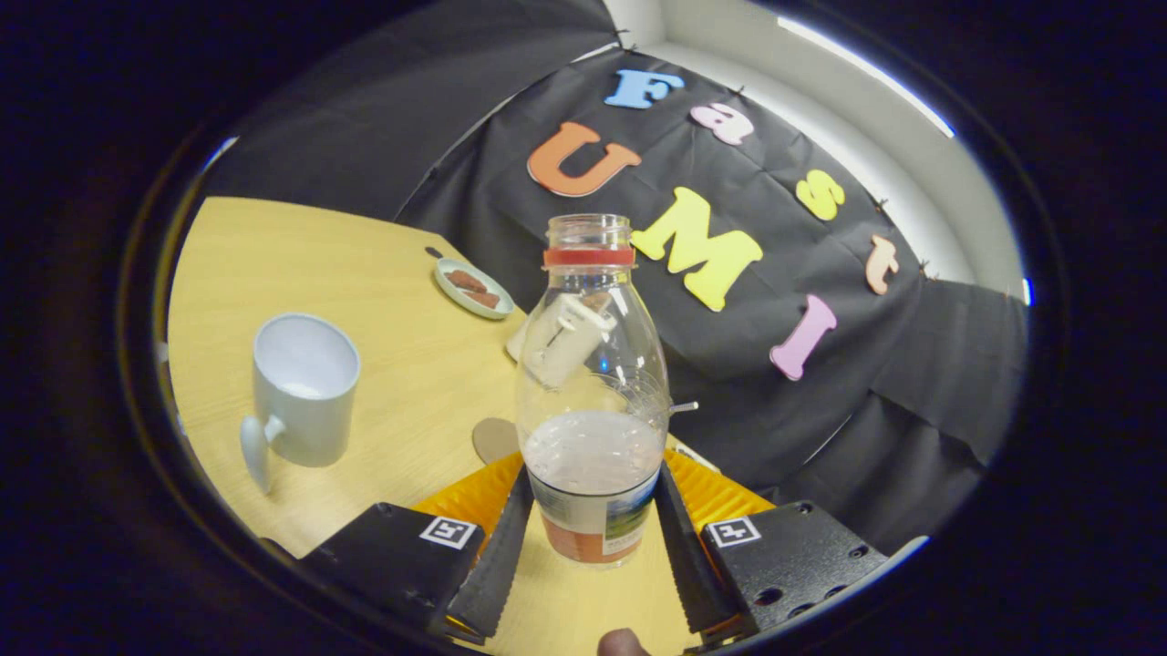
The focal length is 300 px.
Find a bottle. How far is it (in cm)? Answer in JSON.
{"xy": [593, 379], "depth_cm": 9.5}
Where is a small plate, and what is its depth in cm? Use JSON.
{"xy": [456, 267], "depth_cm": 62.0}
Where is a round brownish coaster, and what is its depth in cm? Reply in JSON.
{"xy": [492, 431], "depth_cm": 31.3}
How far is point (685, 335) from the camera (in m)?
0.789
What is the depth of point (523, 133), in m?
0.793
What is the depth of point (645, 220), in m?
0.782
